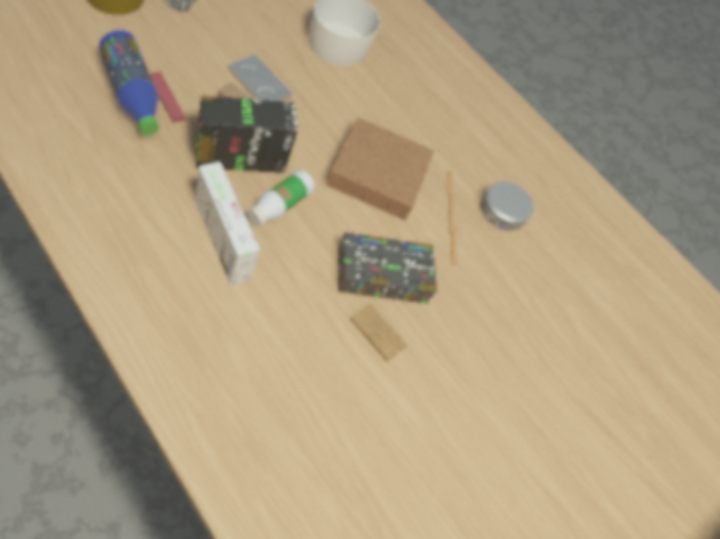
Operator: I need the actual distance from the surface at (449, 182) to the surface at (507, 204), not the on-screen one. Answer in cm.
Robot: about 10.5 cm
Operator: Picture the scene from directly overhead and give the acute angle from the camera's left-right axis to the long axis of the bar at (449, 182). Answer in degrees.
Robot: about 88°
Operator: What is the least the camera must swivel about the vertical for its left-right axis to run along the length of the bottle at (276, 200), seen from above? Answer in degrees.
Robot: about 49°
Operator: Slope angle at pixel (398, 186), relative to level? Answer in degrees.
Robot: about 1°
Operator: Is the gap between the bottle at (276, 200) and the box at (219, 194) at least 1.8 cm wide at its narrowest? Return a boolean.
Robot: true
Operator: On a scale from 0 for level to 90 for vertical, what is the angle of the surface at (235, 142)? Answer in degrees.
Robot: about 90°
